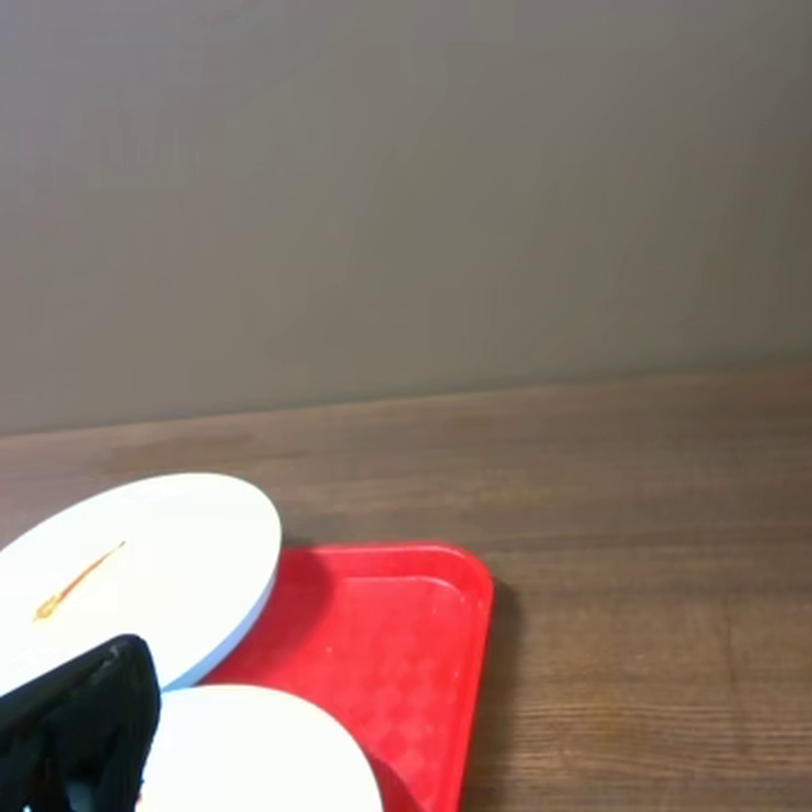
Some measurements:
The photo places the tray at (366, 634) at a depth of 372 millimeters.
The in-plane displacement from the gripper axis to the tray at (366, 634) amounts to 73 millimeters left and 191 millimeters down.
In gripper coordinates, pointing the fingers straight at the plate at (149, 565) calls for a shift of 213 millimeters left and 194 millimeters down.
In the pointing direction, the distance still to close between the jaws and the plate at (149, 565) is 278 millimeters.
